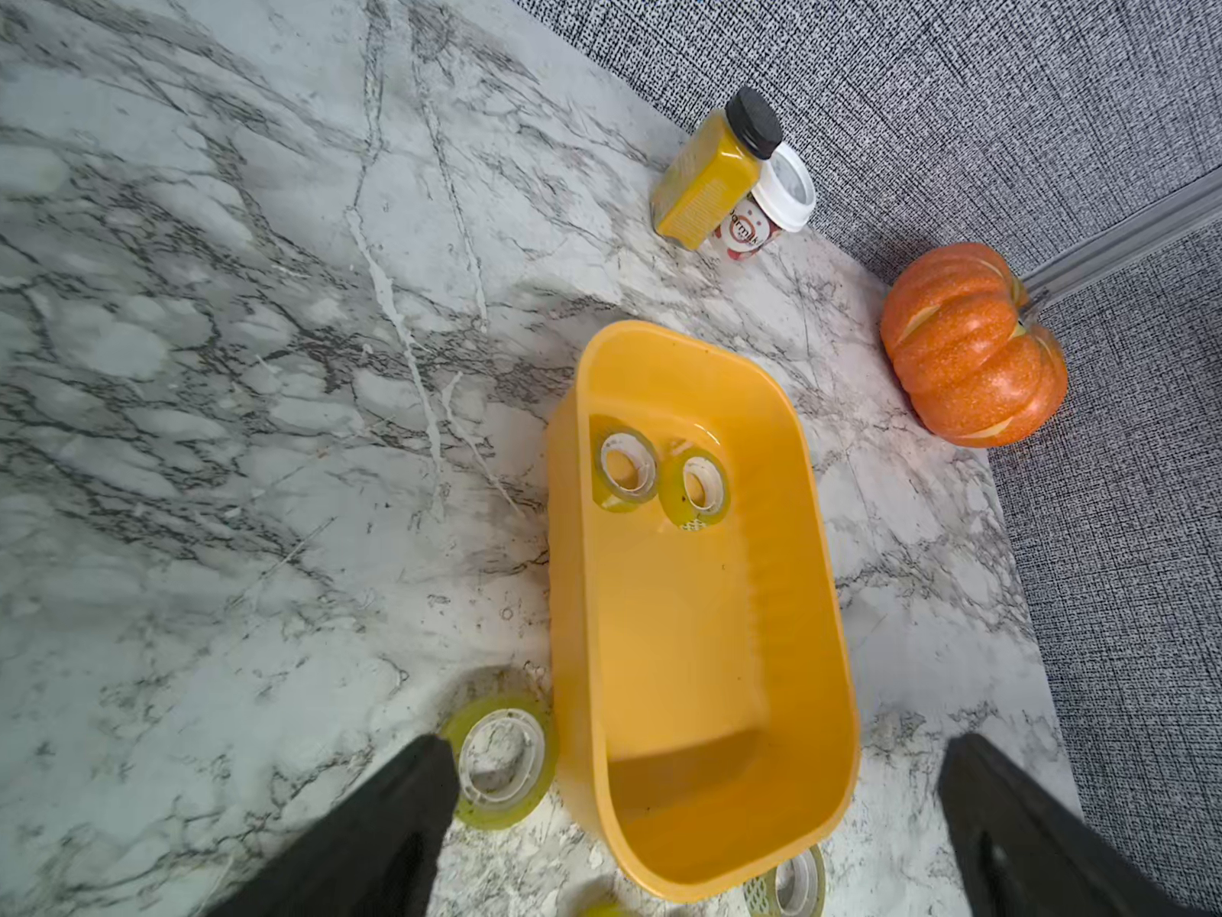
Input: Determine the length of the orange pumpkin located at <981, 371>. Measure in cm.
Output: 20.1
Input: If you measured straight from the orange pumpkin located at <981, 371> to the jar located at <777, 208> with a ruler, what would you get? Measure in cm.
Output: 26.1
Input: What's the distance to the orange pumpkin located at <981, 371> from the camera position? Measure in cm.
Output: 49.8
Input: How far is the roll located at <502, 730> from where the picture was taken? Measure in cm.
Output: 22.2
